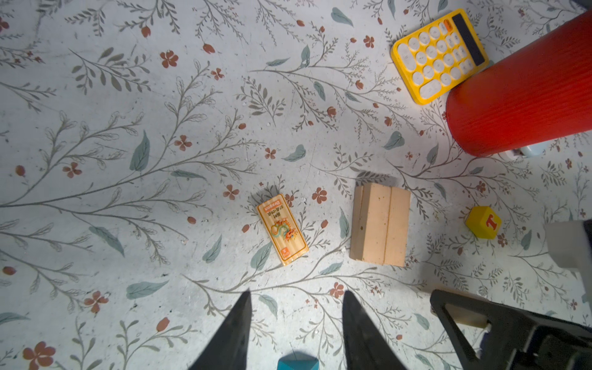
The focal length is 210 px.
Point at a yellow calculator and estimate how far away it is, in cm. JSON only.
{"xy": [436, 55], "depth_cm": 28.0}
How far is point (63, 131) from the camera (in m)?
0.17
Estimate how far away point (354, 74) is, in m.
0.26
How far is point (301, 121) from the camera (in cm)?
23.3
